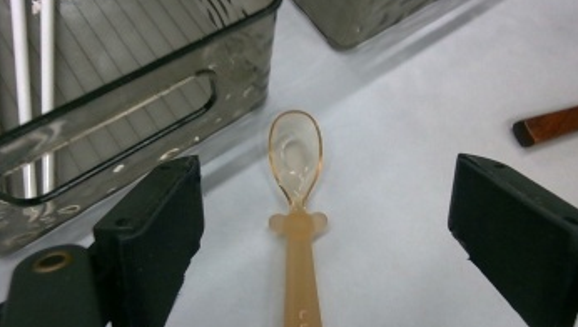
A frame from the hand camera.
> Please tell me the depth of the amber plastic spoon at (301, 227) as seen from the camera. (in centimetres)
17.1 centimeters
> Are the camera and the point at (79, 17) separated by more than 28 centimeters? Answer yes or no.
no
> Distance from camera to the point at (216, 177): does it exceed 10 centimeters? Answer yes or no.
yes
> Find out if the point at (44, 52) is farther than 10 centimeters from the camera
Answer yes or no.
yes
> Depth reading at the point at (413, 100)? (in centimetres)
21.0 centimeters
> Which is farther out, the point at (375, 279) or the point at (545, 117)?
the point at (545, 117)
